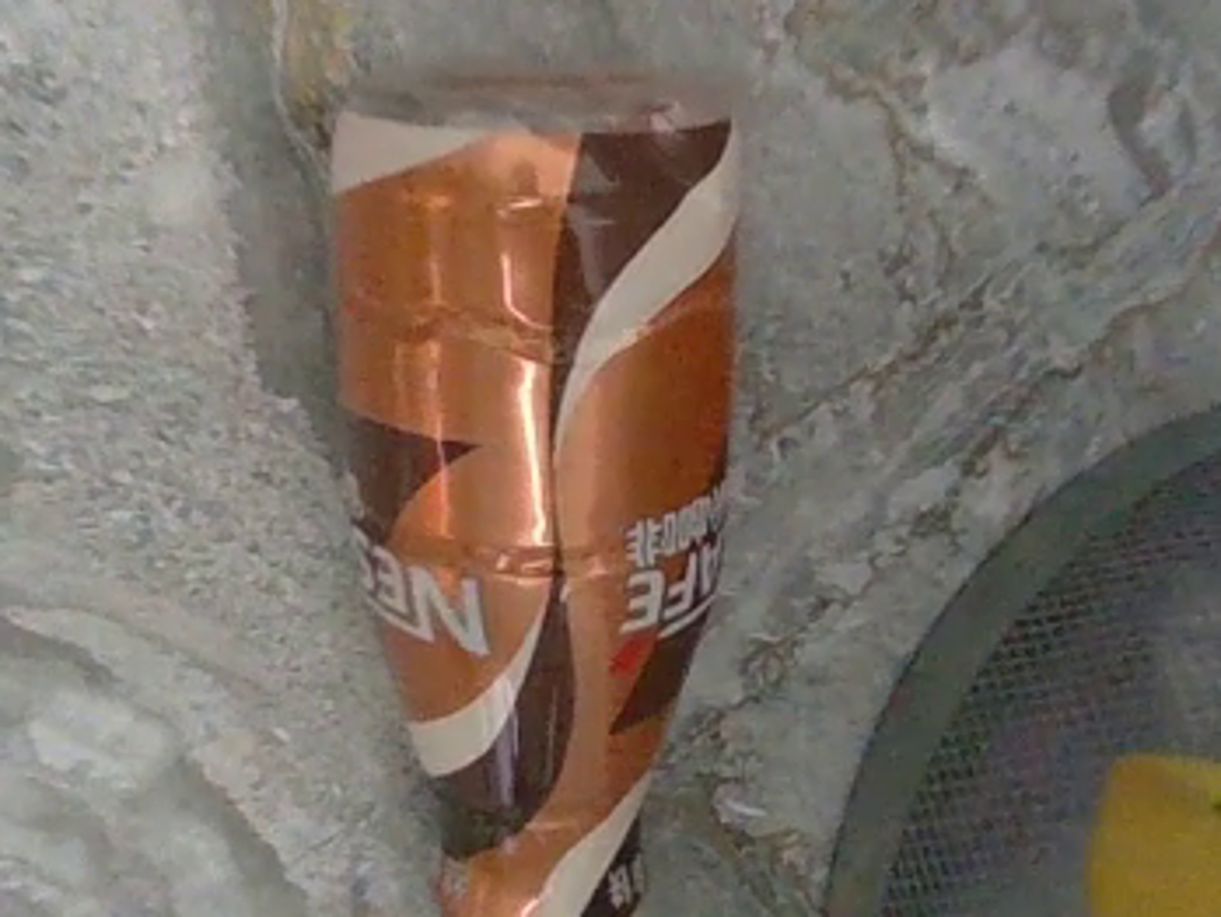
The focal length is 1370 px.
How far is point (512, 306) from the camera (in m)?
0.18
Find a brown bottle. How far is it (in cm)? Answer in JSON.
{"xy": [530, 596], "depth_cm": 18.8}
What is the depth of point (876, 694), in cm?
27.2
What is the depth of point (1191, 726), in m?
0.23
